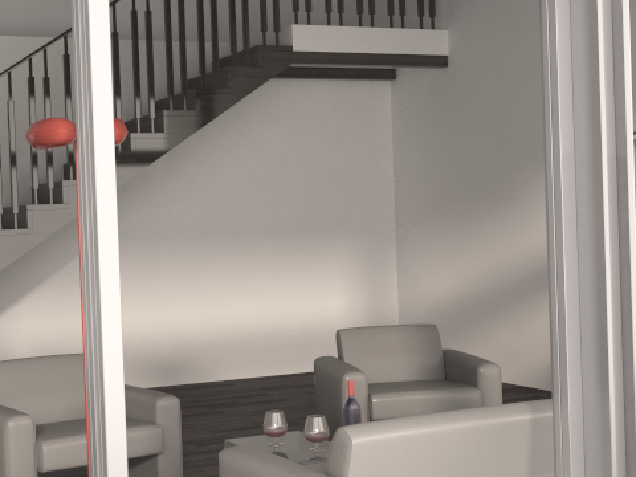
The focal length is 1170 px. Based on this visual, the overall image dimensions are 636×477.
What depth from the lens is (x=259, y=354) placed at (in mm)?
10560

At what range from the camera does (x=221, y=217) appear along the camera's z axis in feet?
34.1

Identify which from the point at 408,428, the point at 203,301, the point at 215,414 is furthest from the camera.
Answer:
the point at 203,301

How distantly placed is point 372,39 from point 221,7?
2159mm

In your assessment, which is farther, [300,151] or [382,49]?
[300,151]

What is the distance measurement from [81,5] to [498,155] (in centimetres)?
698

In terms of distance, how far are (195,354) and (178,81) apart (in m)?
2.40

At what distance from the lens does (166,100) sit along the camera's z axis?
387 inches

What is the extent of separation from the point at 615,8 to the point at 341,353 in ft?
12.8

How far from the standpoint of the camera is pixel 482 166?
32.5ft

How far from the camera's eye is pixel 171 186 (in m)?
10.2

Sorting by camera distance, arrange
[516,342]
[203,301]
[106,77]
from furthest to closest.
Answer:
[203,301]
[516,342]
[106,77]

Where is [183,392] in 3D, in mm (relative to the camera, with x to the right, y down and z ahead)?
(-1120, 1284, 9719)

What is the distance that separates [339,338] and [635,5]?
10.4 feet

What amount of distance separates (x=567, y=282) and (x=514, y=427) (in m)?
0.67

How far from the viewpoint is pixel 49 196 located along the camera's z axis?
873 cm

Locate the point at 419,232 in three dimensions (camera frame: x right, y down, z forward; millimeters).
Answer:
(926, -54, 10827)

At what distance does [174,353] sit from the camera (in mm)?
10194

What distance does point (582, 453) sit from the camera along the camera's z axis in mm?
3790

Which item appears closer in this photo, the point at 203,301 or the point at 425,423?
the point at 425,423

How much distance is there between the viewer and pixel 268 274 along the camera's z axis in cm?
1060

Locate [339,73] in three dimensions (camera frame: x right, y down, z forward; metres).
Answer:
(0.20, -1.51, 10.81)

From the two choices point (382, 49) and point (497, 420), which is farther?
point (382, 49)
